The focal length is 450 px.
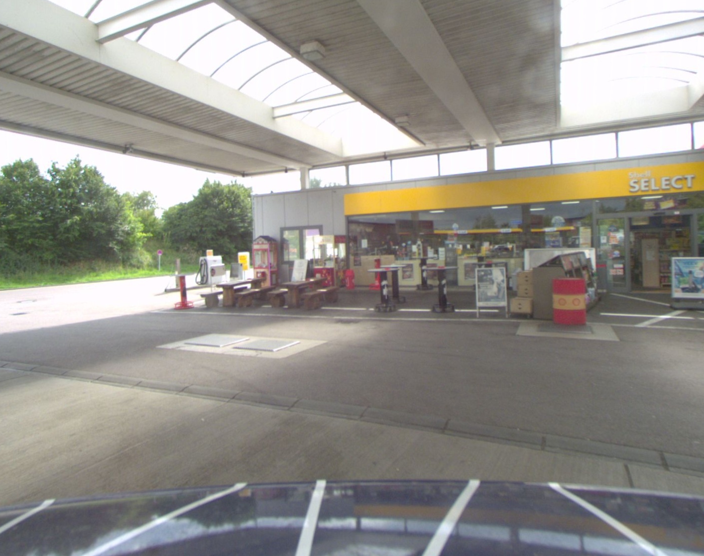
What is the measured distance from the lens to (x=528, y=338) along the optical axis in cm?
860

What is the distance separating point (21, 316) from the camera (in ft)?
50.8

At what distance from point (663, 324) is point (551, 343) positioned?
3292mm

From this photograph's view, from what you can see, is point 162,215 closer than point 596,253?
No

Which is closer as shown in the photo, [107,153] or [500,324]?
[500,324]

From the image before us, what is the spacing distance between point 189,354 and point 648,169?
13.3 m

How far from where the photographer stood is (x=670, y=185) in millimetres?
13158

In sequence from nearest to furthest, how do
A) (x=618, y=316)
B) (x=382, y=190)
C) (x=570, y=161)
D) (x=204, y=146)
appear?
(x=618, y=316) < (x=204, y=146) < (x=570, y=161) < (x=382, y=190)

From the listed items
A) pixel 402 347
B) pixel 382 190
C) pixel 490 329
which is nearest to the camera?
pixel 402 347

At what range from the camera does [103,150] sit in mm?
13226

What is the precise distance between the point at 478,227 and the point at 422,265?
11.6 m

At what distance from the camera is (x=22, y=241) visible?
90.3ft

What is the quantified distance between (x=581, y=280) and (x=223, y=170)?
13.6 m

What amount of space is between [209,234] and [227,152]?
2724 centimetres

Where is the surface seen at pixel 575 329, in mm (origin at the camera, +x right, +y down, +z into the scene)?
(4170, 944, 8945)

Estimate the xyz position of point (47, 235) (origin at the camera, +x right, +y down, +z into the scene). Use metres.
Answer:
(-20.21, -2.80, 28.45)

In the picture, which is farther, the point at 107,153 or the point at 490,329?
the point at 107,153

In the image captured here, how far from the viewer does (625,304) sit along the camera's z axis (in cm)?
1243

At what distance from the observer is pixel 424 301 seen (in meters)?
14.2

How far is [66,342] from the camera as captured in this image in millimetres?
9551

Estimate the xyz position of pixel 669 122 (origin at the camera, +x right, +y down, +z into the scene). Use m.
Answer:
(9.04, -4.50, 13.46)

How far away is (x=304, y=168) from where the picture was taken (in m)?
17.6

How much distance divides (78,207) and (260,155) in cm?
2131
